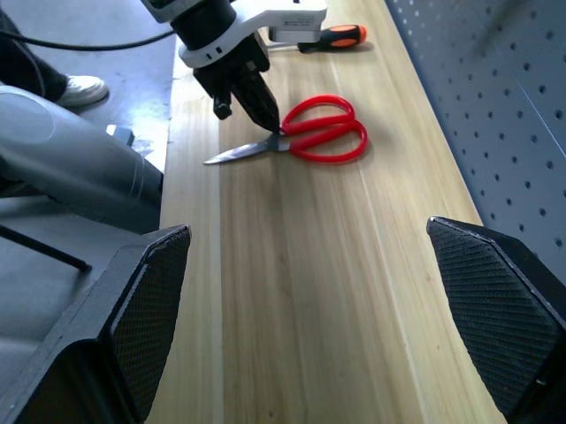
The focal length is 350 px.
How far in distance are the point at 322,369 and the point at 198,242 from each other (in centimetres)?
14.4

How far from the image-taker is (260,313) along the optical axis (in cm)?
27.3

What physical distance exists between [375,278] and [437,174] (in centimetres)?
13.1

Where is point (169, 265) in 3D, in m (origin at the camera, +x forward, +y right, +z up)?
(0.084, -0.027, -0.013)

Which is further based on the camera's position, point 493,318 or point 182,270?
point 182,270

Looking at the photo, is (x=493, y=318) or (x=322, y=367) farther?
(x=322, y=367)

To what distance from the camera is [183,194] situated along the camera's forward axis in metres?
0.33

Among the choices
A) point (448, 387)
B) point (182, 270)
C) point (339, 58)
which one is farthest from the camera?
point (339, 58)

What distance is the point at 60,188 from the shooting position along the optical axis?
368 millimetres

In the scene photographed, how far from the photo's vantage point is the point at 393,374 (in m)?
0.25

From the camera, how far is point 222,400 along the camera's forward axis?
24.4cm

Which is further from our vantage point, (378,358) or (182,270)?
(378,358)

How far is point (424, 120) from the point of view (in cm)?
37.8

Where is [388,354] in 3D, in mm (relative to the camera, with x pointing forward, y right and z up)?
(259, 82, -107)

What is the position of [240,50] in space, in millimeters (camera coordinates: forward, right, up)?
(276, -30, 129)

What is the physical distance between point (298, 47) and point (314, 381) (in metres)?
0.37

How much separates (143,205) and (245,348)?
0.881 ft

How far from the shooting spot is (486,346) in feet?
0.25

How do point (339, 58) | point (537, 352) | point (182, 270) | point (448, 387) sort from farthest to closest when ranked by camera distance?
point (339, 58)
point (448, 387)
point (182, 270)
point (537, 352)

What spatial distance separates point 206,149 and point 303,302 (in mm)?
182

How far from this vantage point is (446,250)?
0.308 ft

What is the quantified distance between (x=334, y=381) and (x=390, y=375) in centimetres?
4.1

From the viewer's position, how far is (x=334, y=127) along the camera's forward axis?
36.7 cm
